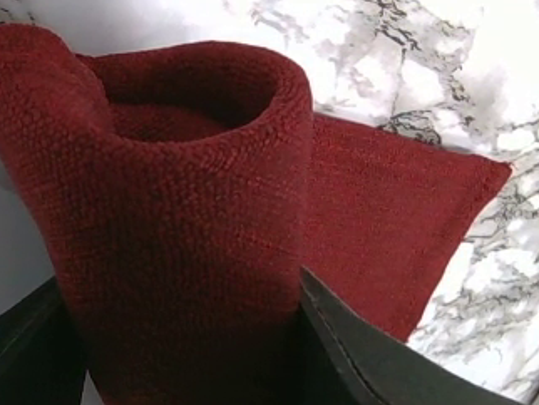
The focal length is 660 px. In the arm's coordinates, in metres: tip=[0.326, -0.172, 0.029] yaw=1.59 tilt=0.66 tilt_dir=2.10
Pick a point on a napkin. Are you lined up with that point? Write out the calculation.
Napkin: at (176, 223)
Where the gripper would land if lowered vertically: (185, 281)
Error right in the picture ≈ -0.019 m
Error up in the picture ≈ 0.040 m
Picture right, in the arm's axes = (cos(yaw), sin(yaw)) = (cos(1.59), sin(1.59)) = (-0.019, 1.000)
Picture up, in the arm's axes = (-sin(yaw), cos(yaw)) = (-1.000, -0.019)
Move = error right * picture right + error up * picture up = -0.019 * (-0.019, 1.000) + 0.040 * (-1.000, -0.019) = (-0.040, -0.020) m
Goal = tip + move = (0.326, -0.172) + (-0.040, -0.020) = (0.286, -0.192) m
Length of the move = sqrt((-0.040)^2 + (-0.020)^2) = 0.045 m
Lined up (within 0.02 m)? 0.045 >= 0.02, so no
